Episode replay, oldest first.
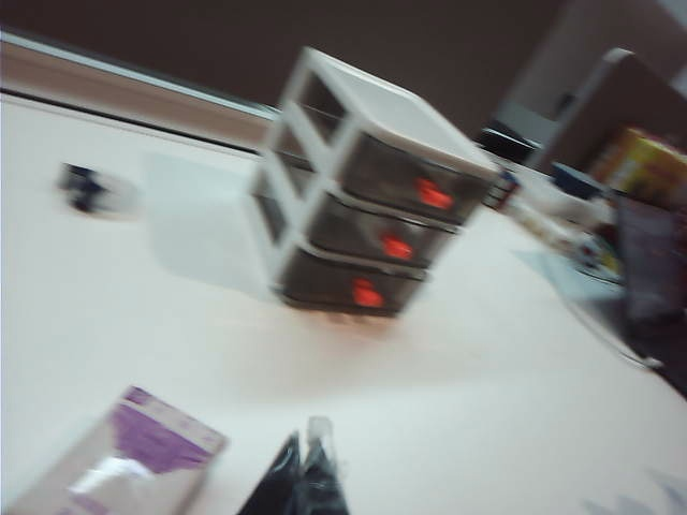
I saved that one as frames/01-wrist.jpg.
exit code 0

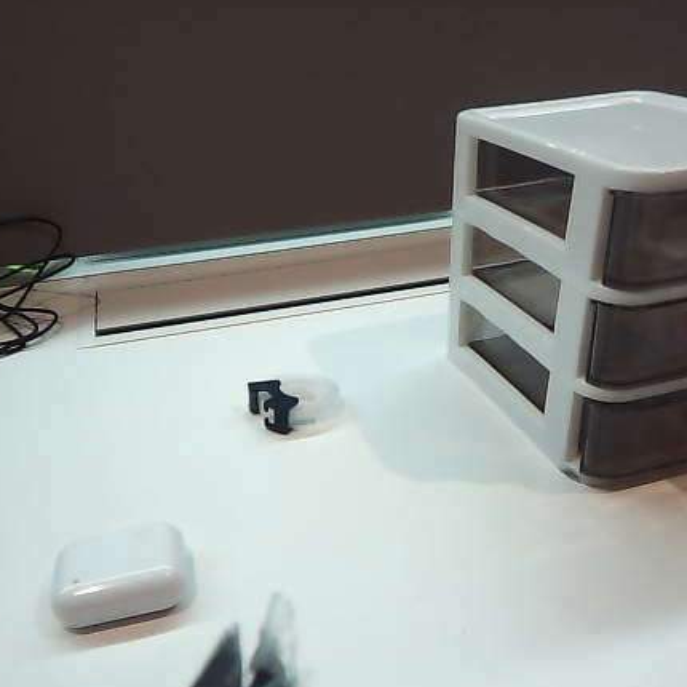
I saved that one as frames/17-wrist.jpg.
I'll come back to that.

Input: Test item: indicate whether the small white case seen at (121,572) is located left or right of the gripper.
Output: left
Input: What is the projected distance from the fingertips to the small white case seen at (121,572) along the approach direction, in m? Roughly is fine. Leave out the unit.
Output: 0.16
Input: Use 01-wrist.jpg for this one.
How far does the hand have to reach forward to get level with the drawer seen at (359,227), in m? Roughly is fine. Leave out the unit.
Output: 0.27
